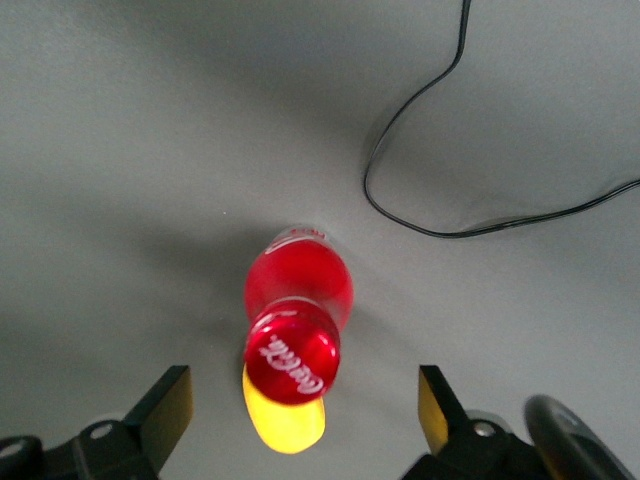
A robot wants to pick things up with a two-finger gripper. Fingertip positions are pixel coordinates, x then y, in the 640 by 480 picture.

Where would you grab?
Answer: [[499, 207], [504, 242]]

